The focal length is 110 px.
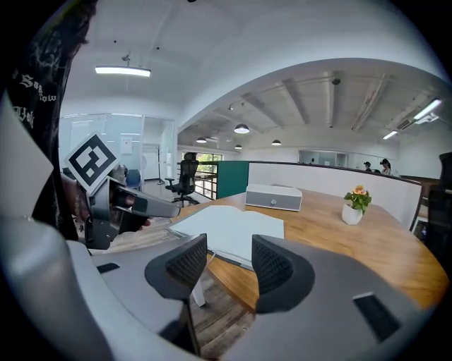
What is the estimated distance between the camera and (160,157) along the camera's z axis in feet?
13.312

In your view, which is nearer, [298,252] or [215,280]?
[298,252]

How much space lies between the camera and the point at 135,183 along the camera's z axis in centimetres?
227.8

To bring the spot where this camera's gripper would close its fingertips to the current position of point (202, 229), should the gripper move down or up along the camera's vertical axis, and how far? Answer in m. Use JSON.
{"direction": "down", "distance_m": 0.068}

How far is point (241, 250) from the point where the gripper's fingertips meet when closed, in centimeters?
12.6

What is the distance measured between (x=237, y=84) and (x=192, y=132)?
425.5cm

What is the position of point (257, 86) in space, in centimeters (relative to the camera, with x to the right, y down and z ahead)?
(41.2, -145.1, 124.4)

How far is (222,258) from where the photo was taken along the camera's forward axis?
190mm

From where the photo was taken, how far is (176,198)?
7.945 ft

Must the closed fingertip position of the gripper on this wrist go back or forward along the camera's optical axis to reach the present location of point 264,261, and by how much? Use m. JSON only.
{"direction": "back", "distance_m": 0.026}

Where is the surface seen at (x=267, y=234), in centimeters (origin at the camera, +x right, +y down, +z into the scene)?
(10.1, 13.3, 25.5)

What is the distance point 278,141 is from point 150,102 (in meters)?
5.680

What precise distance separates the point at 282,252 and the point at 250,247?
6.39 inches

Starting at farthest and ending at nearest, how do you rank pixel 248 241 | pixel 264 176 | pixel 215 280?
pixel 264 176
pixel 248 241
pixel 215 280

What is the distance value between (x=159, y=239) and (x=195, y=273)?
5.075ft

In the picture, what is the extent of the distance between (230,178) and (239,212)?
3.927 feet

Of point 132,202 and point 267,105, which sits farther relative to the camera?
point 267,105

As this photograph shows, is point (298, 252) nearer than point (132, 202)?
Yes

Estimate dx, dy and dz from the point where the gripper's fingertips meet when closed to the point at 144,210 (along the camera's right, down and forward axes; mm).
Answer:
(-117, -13, 24)

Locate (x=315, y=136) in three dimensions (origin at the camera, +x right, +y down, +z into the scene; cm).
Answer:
(412.4, -223.5, 400.8)

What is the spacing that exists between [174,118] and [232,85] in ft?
7.784

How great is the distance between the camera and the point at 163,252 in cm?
6.2

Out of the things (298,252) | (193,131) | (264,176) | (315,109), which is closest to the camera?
(298,252)

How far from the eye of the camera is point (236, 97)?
5.191 feet

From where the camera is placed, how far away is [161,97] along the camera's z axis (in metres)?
2.417

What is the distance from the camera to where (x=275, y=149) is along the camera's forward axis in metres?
5.481

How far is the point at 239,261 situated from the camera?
0.176m
